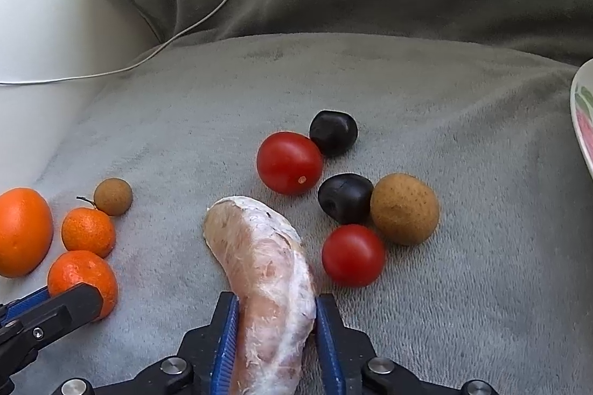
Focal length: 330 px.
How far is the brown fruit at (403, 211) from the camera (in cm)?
12.7
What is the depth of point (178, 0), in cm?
30.1
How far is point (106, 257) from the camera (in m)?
0.189
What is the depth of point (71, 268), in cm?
15.1
